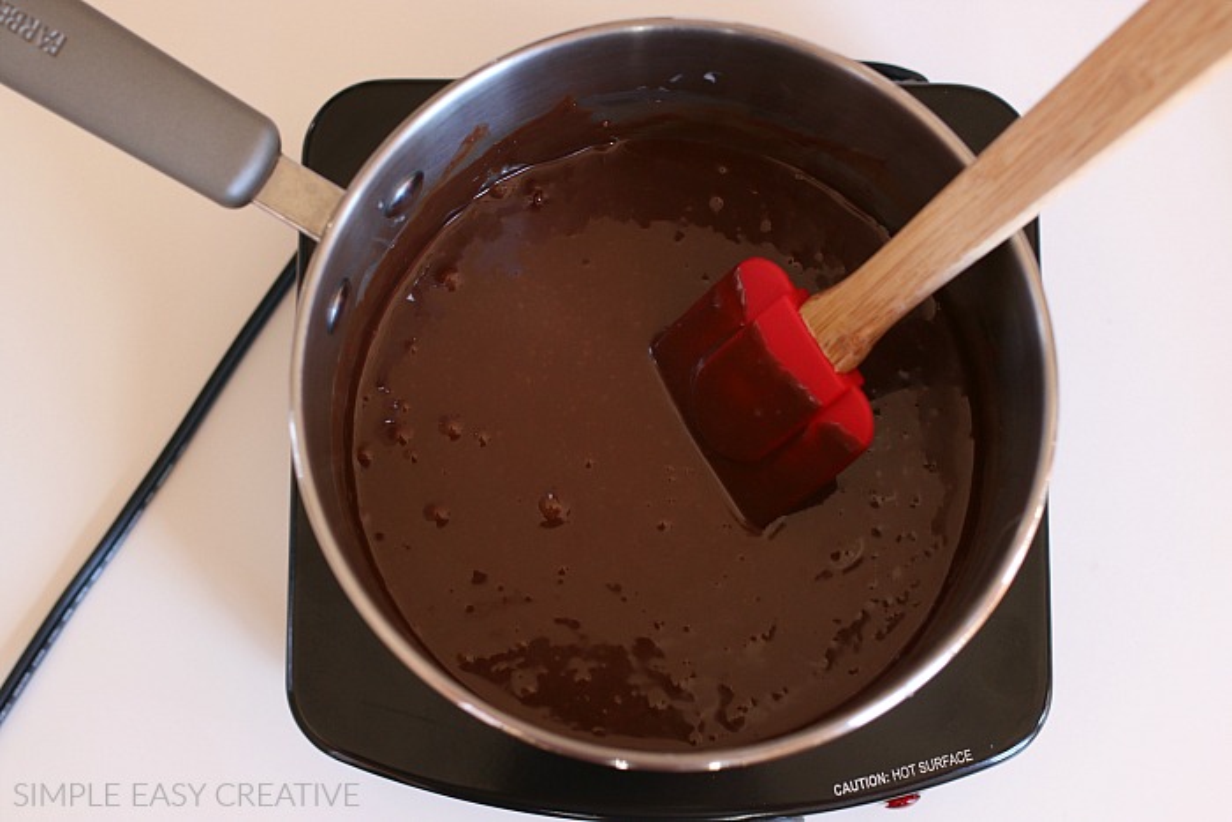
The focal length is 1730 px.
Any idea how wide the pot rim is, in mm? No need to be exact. It measures about 190 millimetres.
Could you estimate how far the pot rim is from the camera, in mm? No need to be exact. About 428 millimetres.
